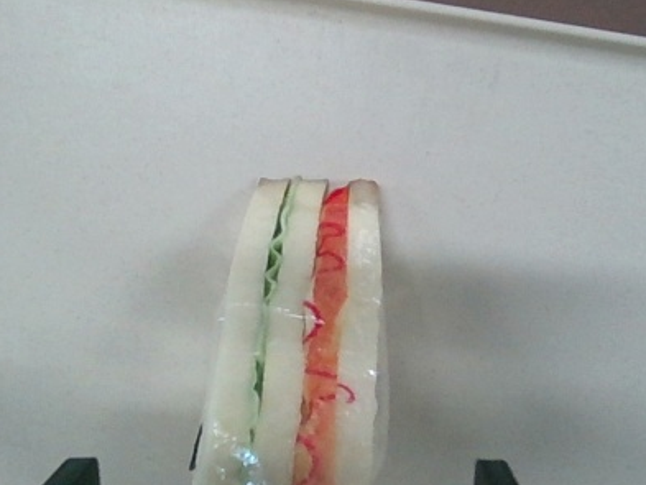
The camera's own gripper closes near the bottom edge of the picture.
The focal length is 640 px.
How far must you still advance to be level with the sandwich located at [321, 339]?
4.2 cm

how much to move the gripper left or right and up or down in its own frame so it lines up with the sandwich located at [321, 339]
0.7 cm right and 2.2 cm up

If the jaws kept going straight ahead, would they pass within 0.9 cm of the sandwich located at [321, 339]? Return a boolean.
False

